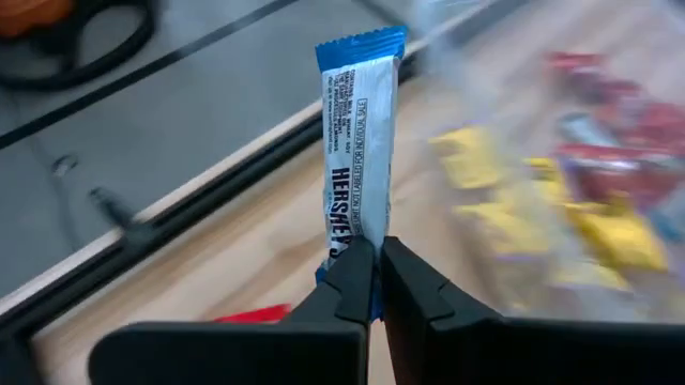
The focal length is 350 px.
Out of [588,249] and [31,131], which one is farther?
[31,131]

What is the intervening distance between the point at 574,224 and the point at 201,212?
1.095 ft

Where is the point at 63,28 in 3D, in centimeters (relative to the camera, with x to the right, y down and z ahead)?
(-133.2, -79.4, 162.7)

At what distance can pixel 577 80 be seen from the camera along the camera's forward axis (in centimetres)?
41.6

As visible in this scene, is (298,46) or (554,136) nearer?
(554,136)

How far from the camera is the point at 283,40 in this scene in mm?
1707

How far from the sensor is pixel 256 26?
1.752 meters

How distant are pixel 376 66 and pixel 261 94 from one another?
5.101 ft

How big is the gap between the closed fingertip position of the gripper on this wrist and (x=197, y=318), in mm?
233

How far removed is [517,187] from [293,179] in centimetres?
22.0

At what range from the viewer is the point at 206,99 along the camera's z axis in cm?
152.2

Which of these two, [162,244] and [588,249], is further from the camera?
[162,244]

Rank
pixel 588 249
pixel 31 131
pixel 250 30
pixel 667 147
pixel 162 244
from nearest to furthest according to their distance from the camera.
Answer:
pixel 588 249 → pixel 162 244 → pixel 667 147 → pixel 31 131 → pixel 250 30

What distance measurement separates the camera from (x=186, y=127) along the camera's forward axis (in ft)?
4.752

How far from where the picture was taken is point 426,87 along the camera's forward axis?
407 mm

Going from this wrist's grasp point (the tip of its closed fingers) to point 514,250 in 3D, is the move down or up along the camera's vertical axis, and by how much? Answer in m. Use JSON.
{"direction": "down", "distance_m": 0.028}

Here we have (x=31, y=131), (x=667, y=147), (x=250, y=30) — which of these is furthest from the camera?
(x=250, y=30)

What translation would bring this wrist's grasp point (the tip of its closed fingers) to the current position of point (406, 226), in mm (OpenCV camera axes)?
(48, 10, 217)

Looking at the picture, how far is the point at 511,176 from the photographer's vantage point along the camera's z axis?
0.347 metres

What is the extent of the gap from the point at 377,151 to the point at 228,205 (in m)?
0.265

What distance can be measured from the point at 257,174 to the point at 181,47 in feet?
5.430

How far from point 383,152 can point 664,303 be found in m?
0.348

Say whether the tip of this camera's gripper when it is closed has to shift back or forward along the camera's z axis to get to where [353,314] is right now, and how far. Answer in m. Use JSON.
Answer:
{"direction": "back", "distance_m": 0.048}

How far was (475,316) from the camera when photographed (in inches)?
2.39

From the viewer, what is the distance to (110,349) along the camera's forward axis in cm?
3.5

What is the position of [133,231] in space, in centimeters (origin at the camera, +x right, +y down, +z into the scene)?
(-18.0, 3.1, 29.2)

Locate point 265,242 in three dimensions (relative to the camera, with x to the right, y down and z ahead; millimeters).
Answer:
(-72, 42, 316)
